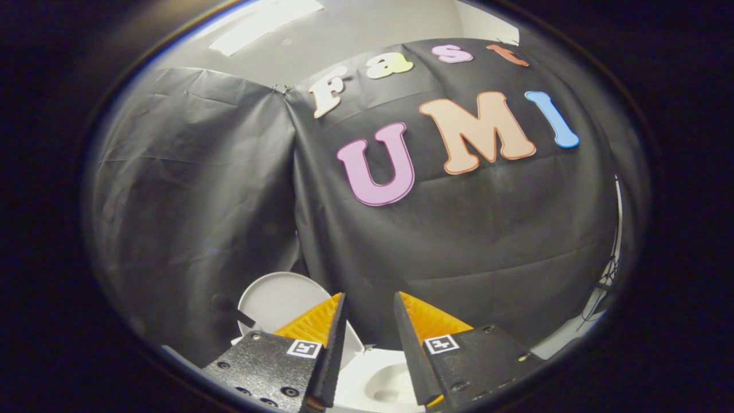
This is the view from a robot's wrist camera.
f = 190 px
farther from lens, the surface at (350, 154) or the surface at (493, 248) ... The surface at (350, 154).
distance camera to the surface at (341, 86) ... 75.2 cm.
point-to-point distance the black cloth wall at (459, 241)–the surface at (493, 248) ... 11.5 cm.
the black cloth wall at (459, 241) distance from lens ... 49.8 cm.
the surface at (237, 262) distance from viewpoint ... 44.1 cm.
